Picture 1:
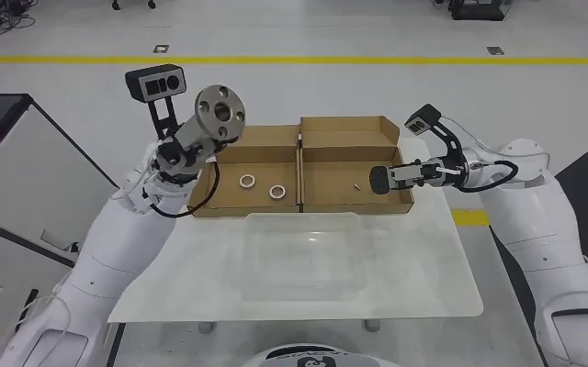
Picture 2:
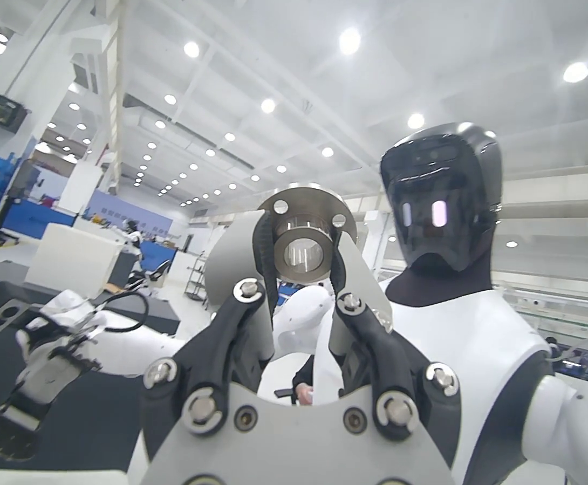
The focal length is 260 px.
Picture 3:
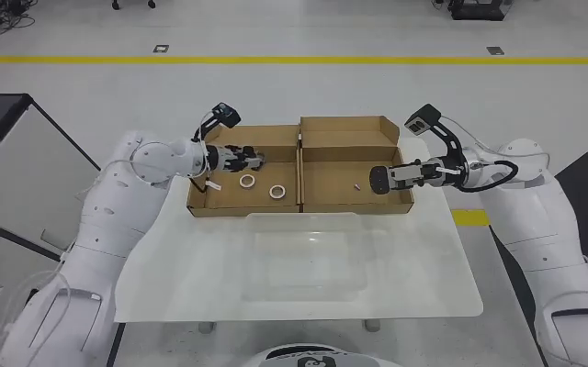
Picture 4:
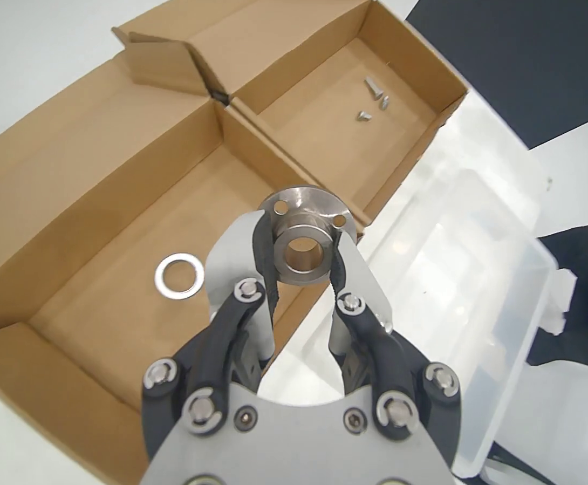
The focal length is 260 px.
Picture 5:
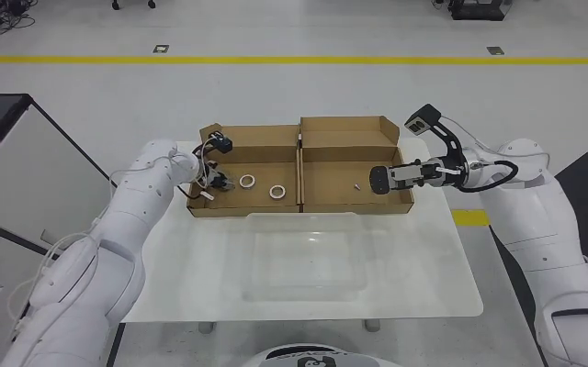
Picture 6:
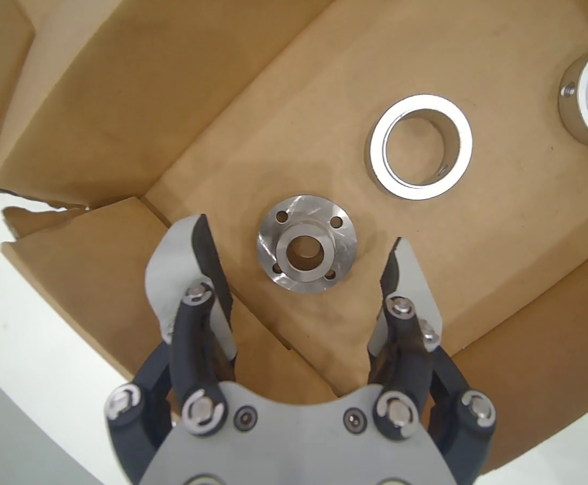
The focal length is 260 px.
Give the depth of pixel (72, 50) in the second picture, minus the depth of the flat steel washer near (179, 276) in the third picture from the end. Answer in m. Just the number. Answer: 4.04
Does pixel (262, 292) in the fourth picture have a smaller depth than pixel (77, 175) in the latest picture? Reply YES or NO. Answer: YES
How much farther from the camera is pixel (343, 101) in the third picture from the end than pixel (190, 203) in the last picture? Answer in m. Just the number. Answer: 0.25
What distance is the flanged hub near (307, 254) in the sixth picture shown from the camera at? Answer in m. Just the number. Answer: 0.15
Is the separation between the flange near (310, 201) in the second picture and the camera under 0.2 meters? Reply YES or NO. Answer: YES
